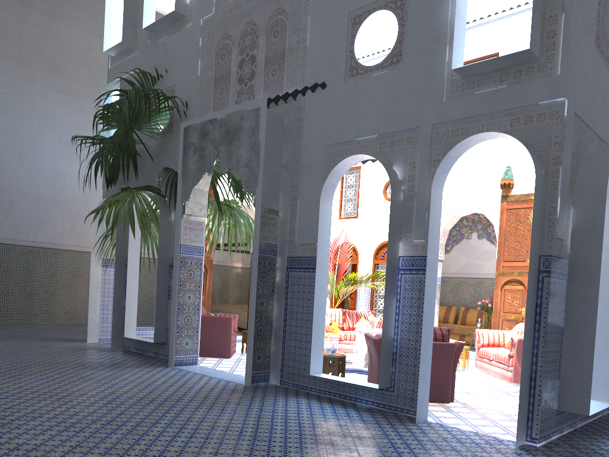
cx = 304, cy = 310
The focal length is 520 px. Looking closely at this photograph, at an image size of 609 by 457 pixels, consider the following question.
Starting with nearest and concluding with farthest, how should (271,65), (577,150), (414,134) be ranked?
(577,150) → (414,134) → (271,65)

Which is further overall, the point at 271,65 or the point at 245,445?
the point at 271,65

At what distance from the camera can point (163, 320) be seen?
5689mm

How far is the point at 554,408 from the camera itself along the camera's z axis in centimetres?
319

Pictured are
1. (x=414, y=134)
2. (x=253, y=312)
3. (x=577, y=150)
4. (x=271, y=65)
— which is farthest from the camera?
(x=271, y=65)

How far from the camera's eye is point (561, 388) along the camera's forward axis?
3.22m

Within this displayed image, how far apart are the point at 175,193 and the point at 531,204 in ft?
16.6

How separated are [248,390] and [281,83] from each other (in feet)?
8.69

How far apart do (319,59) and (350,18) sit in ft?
1.26

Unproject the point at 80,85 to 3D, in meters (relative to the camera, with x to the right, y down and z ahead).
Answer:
(-3.97, -3.98, 9.23)

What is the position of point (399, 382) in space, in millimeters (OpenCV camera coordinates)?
(671, 507, 3665)

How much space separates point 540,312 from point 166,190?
158 inches

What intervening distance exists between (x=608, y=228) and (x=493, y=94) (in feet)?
4.22

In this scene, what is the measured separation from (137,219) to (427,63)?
12.5 ft

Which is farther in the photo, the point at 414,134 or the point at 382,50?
the point at 382,50

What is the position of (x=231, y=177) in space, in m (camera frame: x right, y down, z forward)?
(-0.79, -1.45, 5.64)

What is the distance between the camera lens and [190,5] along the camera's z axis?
5.51 m

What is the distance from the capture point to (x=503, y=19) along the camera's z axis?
792cm

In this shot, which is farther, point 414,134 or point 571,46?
point 414,134

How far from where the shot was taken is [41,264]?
8947 mm

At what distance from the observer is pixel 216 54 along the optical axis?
5178 mm

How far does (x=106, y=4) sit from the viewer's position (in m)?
6.54

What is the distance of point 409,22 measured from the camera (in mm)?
3652
